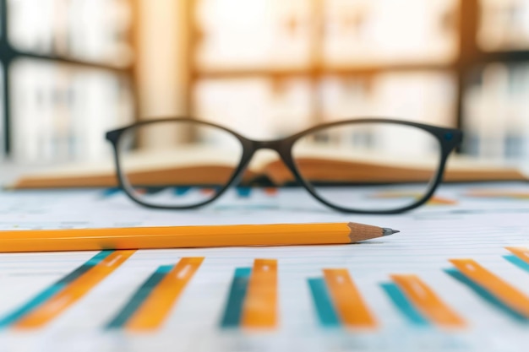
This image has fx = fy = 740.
Which of the black eyeglasses frame and the eyeglasses is the camera farther from?
The eyeglasses is further away.

Whats the length of the black eyeglasses frame
In cm, please.
I'd put the black eyeglasses frame at 12.1cm.

What is the true 3D distance from the eyeglasses near 303,156 to the black eyeglasses frame near 288,160? In cm, please.
Close to 4.1cm.

